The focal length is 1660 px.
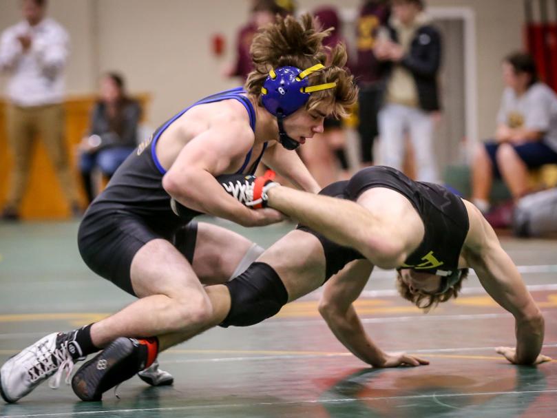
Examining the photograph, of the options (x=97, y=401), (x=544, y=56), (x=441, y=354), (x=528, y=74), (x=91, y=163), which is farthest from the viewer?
(x=544, y=56)

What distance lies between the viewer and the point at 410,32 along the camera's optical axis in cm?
1403

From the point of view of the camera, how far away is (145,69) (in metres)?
22.1

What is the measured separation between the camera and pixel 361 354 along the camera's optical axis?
553 centimetres

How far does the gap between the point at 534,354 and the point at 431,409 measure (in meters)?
1.06

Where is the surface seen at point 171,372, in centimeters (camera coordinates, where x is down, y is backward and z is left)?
(56, -566, 36)

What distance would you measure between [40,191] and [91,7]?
10.2 ft

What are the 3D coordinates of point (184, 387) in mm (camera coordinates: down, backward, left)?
(559, -5194, 294)

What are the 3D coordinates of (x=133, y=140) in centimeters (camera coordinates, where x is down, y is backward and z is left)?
(-71, -1718, 151)

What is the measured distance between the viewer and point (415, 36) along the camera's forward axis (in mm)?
13966

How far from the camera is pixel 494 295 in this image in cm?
533

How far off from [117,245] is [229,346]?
1.34 metres

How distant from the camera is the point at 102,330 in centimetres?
484

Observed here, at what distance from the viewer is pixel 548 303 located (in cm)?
771

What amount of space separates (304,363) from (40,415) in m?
1.36

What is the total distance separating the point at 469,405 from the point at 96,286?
517 cm

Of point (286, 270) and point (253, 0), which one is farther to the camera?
point (253, 0)

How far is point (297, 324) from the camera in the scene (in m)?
7.21

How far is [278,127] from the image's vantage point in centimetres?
541

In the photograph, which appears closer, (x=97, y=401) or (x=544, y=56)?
(x=97, y=401)

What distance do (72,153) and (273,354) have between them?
46.7 feet

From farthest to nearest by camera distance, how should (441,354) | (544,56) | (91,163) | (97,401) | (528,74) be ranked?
(544,56), (91,163), (528,74), (441,354), (97,401)
